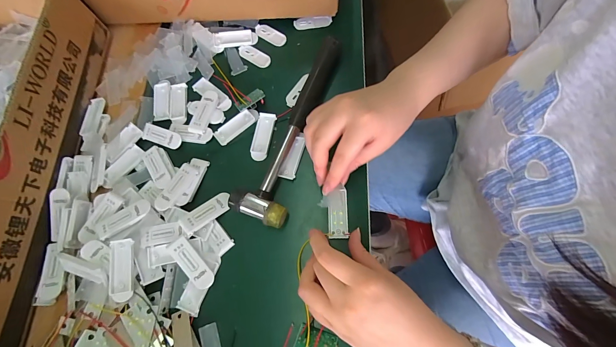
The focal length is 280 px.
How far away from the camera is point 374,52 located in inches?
52.30

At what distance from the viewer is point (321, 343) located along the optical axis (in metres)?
0.251

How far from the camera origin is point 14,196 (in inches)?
10.56

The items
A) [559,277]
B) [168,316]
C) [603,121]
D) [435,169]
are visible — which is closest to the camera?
[603,121]

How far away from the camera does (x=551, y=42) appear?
0.697 ft

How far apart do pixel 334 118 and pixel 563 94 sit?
0.537 ft

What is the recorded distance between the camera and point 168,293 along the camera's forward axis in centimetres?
28.1

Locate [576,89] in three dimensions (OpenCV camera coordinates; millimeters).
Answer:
(178, -56, 187)

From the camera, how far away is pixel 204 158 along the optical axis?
0.333 meters

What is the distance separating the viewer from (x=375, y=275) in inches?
9.09

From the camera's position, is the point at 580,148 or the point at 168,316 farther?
the point at 168,316

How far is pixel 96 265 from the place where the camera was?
0.276 metres

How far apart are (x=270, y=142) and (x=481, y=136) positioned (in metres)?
0.225

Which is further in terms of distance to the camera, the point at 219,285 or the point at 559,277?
the point at 219,285

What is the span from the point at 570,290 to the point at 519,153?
10.3 cm

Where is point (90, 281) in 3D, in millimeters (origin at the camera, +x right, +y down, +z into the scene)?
(-213, 105, 277)

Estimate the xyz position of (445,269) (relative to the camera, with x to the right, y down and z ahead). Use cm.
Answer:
(21.3, 14.8, 43.8)

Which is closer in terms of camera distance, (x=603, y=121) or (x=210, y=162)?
(x=603, y=121)

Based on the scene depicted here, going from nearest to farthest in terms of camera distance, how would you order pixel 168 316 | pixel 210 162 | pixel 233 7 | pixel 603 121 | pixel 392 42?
pixel 603 121
pixel 168 316
pixel 210 162
pixel 233 7
pixel 392 42

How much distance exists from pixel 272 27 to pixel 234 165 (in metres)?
0.202

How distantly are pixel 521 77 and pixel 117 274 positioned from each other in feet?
1.334

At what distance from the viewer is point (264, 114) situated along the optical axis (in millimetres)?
339

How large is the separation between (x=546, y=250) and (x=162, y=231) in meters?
0.336
